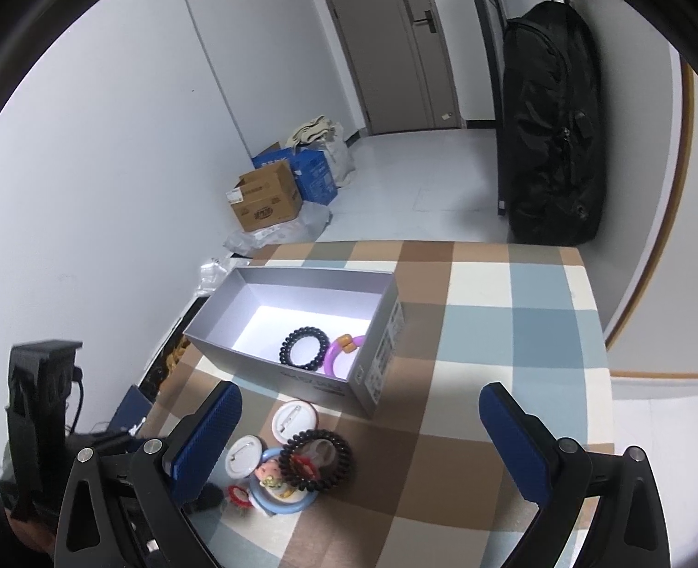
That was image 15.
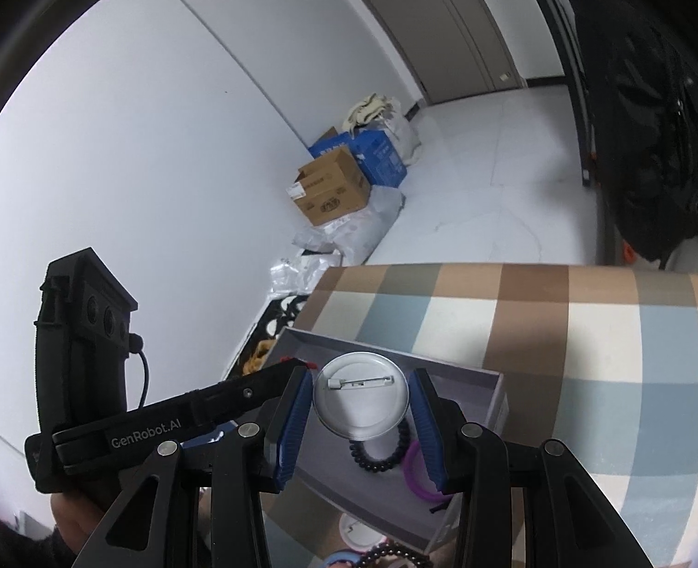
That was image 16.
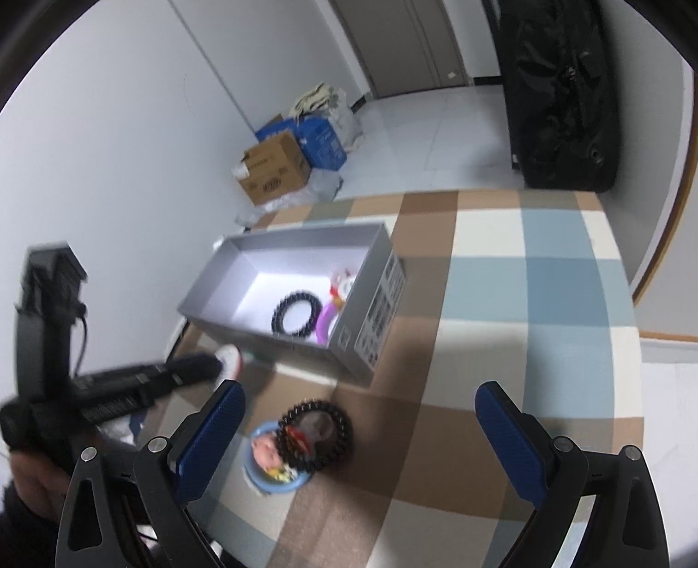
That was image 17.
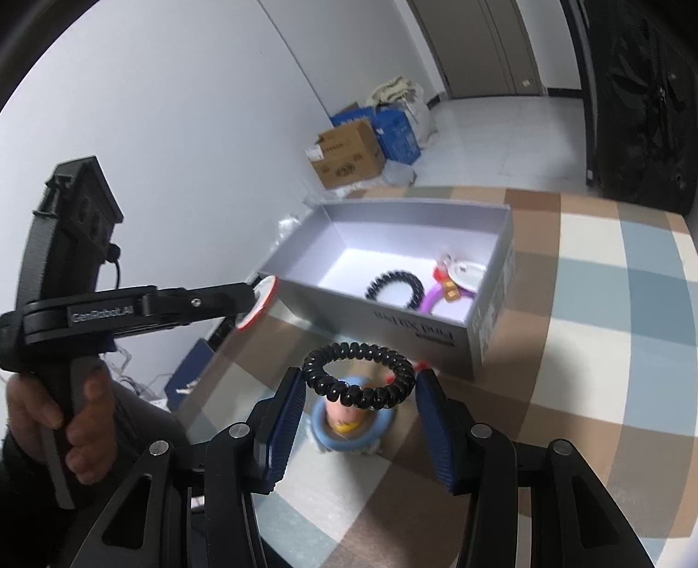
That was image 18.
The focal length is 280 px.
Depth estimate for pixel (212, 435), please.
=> It's 211 mm away.
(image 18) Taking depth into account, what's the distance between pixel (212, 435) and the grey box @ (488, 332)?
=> I get 242 mm.
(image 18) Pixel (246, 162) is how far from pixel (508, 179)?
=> 1022 mm or so.
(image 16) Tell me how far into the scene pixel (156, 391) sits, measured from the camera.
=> It's about 779 mm away.
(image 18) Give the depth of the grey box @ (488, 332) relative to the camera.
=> Roughly 153 mm from the viewpoint.
